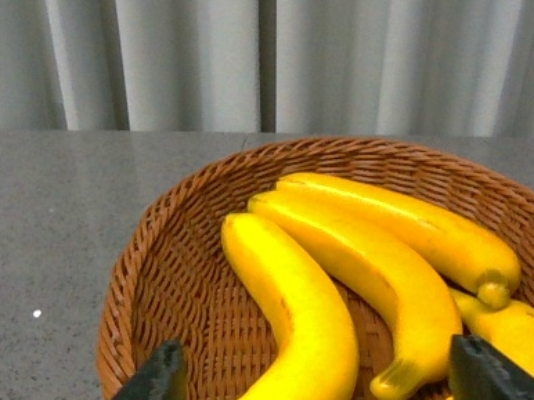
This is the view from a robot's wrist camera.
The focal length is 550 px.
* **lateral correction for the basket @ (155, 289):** left
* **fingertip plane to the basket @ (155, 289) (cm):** 17.2
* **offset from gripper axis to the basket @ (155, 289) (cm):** left: 6.3; down: 11.4
